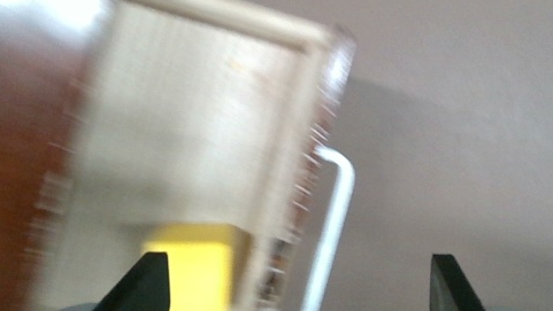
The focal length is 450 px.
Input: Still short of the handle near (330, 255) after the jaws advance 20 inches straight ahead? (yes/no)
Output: No.
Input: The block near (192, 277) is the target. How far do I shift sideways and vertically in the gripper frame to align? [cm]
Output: 8 centimetres left, 6 centimetres down.
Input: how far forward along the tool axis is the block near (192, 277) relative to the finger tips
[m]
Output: 0.12 metres.
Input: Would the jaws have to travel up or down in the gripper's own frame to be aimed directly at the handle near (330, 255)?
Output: Down.
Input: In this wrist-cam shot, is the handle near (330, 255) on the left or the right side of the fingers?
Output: Right.
